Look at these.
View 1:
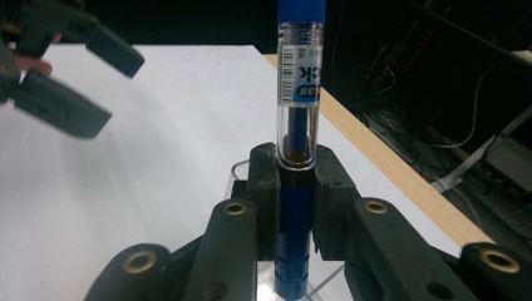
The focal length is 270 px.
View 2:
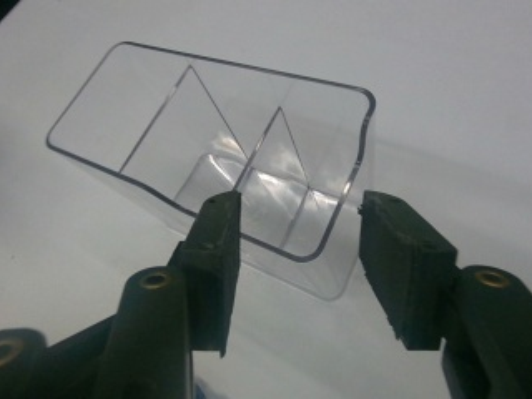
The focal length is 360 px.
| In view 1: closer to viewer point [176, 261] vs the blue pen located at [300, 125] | point [176, 261] |
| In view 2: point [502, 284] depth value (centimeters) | 6.6 |
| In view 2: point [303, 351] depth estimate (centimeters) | 18.8 |
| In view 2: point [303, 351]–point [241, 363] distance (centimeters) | 3.4 |
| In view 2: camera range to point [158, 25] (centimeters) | 34.4 |
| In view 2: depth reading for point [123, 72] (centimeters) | 17.6 |
